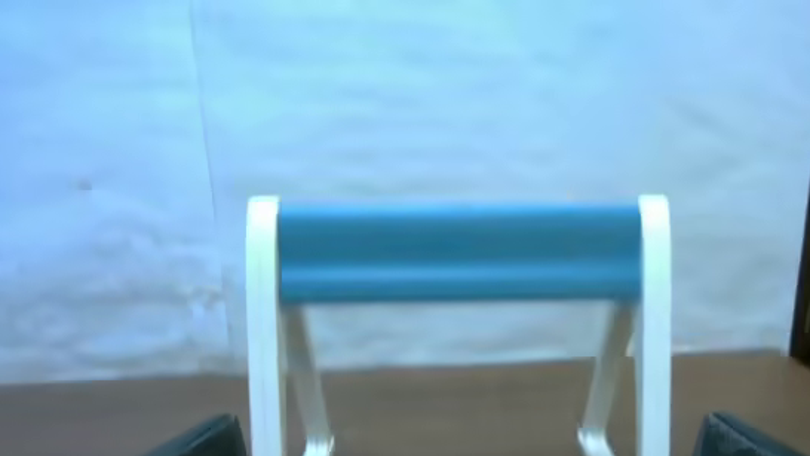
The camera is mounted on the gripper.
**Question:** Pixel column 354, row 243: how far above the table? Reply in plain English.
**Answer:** Pixel column 354, row 243 is 10 inches above the table.

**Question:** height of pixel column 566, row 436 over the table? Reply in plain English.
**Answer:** Relative to the table, the height of pixel column 566, row 436 is 0 inches.

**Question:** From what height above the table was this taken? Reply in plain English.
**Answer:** The lens's height over the table is 14 inches.

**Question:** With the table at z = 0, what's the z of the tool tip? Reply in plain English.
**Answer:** The tool tip's height over the table is 11 inches.

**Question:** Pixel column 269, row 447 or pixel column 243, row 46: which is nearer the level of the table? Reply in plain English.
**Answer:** Of pixel column 269, row 447 and pixel column 243, row 46, pixel column 269, row 447 is lower.

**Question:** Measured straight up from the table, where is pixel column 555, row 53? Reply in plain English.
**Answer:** Pixel column 555, row 53 is 16 inches above the table.

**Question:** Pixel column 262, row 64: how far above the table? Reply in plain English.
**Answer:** Pixel column 262, row 64 is 15 inches above the table.

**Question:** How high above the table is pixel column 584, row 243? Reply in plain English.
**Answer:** Measured up from the table, pixel column 584, row 243 is at 10 inches.

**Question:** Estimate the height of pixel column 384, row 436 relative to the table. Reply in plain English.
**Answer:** Pixel column 384, row 436 is 0 inches above the table.

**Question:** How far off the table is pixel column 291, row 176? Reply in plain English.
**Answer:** Pixel column 291, row 176 is 10 inches above the table.

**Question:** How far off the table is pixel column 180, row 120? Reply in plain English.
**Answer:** Measured up from the table, pixel column 180, row 120 is at 13 inches.

